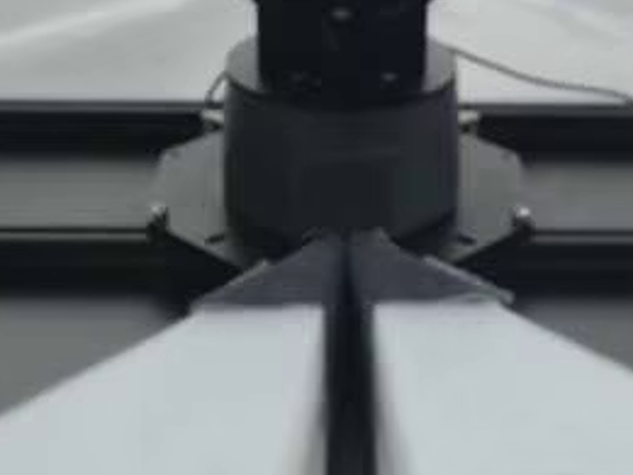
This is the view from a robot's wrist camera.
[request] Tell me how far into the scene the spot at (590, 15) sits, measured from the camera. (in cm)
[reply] 101.5 centimetres
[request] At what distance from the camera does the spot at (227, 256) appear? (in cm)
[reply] 77.4 centimetres
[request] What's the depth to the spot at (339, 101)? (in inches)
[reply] 29.8 inches
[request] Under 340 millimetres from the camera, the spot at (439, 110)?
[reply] no
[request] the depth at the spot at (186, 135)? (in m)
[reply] 0.956 metres
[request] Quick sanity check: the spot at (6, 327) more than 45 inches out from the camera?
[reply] no
